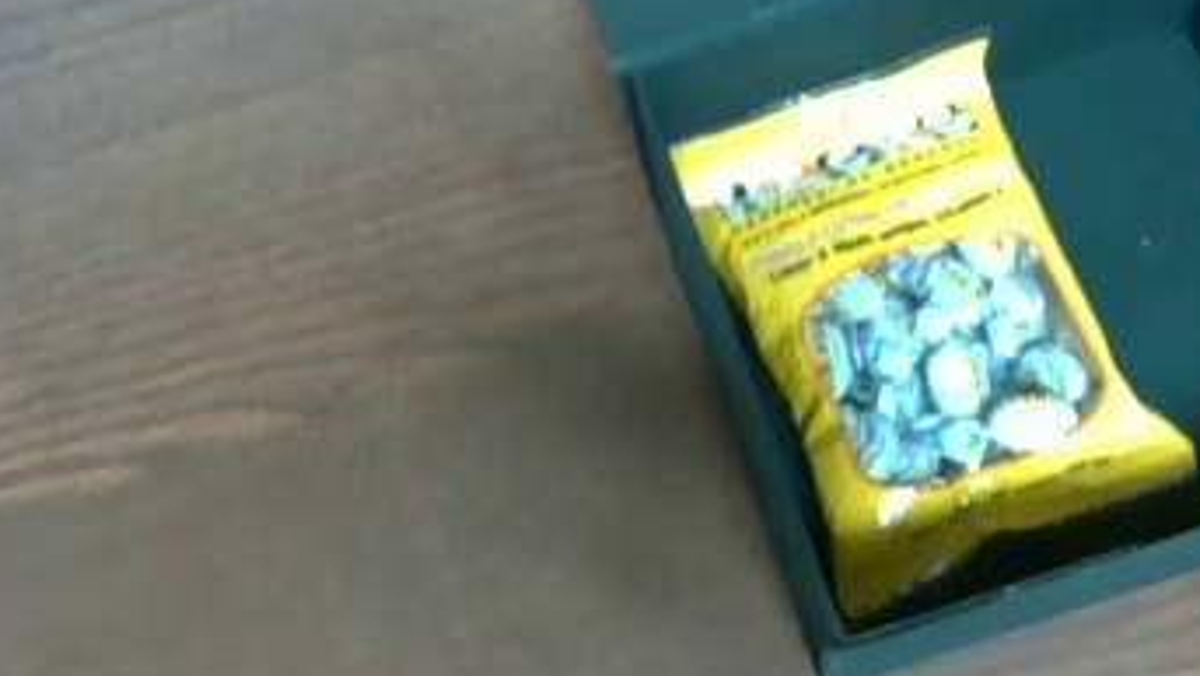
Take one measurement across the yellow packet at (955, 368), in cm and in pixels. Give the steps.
Physical size: about 15.4 cm
Opposite edges: (849, 86), (1016, 528)
Size in the image = sqrt((1016 - 849)^2 + (528 - 86)^2) = 472 px
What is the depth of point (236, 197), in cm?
44.0
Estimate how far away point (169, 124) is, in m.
0.456
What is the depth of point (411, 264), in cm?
41.9
